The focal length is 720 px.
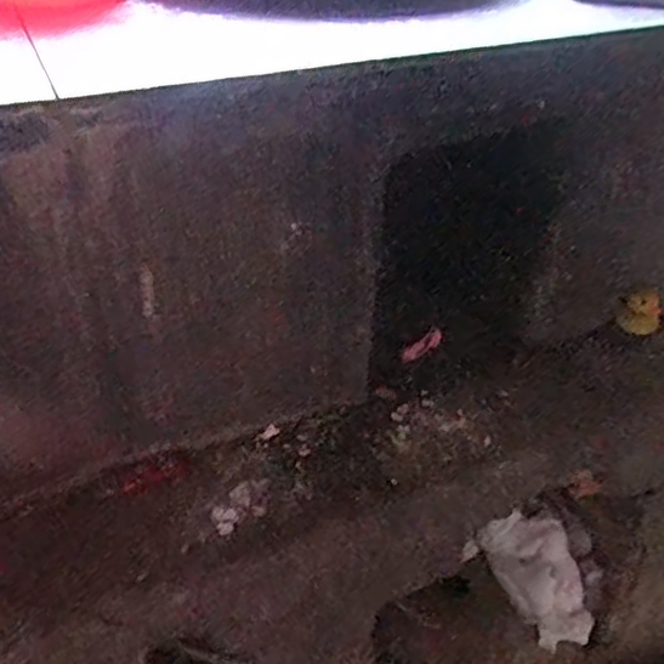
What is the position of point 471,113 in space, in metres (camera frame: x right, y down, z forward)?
(0.116, -0.183, 0.606)

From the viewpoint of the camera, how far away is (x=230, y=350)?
23.81 inches

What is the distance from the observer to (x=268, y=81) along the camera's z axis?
478mm

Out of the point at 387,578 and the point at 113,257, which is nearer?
the point at 113,257

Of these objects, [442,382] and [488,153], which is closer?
[488,153]

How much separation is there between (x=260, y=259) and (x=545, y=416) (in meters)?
0.396

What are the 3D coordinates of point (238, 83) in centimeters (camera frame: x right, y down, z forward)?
(-6.2, -16.5, 47.4)

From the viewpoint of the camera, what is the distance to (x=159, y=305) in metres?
0.547

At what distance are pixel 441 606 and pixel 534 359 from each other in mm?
294

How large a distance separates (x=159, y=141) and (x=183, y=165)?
2.6cm

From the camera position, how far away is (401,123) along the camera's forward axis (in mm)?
577

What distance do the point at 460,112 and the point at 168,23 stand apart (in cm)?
26.6

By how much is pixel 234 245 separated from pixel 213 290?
1.60 inches

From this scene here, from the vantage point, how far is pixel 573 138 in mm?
694

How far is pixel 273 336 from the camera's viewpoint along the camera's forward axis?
61.9cm

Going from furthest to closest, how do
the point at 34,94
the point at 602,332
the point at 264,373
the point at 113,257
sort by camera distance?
the point at 602,332
the point at 264,373
the point at 113,257
the point at 34,94

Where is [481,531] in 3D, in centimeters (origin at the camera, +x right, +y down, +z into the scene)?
(16.8, 22.5, 82.9)

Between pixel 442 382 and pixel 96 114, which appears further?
pixel 442 382

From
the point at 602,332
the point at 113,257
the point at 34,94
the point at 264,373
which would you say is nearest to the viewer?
the point at 34,94

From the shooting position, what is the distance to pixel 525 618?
81.8 centimetres

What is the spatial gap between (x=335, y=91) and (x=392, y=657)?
0.611m

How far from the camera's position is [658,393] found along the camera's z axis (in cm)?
76.6

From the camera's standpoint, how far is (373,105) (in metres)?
0.538
